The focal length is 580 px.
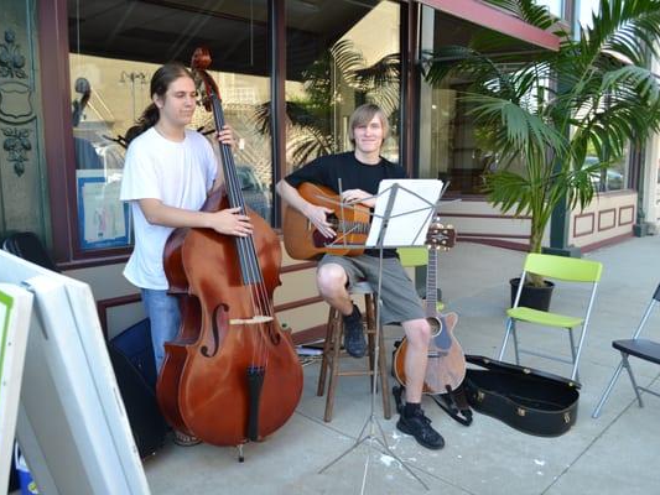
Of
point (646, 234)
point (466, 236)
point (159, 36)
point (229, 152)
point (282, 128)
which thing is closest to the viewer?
point (229, 152)

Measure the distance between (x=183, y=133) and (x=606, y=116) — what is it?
3.46 meters

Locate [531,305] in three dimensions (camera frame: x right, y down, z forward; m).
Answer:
(1.65, 0.47, 4.77)

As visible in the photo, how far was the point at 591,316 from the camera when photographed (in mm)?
4921

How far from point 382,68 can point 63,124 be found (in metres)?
2.81

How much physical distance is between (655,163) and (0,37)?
10516 millimetres

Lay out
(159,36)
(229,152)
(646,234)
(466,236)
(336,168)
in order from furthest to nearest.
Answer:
(646,234), (466,236), (159,36), (336,168), (229,152)

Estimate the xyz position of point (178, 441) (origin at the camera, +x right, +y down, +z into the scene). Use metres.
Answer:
(-0.69, 0.88, 2.62)

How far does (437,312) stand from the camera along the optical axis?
3.19 metres

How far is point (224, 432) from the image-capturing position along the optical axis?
2248 mm

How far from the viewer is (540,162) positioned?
4.50m

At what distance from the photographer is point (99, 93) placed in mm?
3311

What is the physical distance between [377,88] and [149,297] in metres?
3.00

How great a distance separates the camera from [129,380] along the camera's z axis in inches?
96.0

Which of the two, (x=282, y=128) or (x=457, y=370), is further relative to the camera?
(x=282, y=128)

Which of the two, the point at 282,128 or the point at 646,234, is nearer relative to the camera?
the point at 282,128

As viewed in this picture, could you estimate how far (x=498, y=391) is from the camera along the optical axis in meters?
3.15

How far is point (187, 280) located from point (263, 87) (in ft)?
7.07

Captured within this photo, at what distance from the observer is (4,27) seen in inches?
96.5

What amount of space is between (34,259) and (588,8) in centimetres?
770

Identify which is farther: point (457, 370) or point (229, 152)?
point (457, 370)

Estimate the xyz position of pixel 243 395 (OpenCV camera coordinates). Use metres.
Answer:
(-0.34, 0.58, 2.25)

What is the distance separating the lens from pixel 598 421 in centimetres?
297
